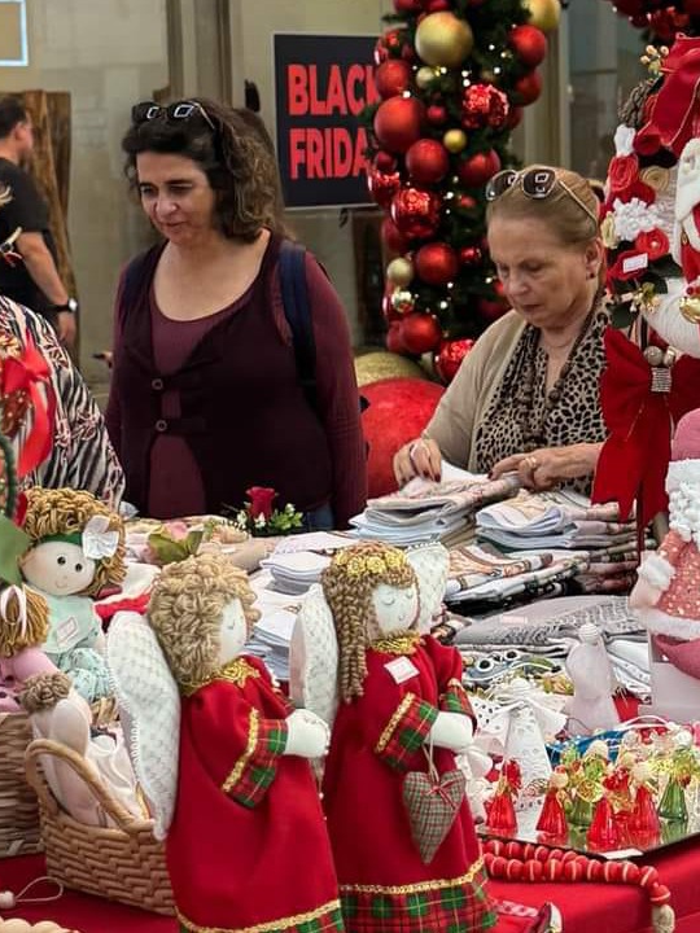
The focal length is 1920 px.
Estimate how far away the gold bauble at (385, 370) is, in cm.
626.6
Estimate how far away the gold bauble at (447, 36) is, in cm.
579.3
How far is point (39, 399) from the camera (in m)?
1.79
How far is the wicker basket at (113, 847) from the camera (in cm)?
204.3
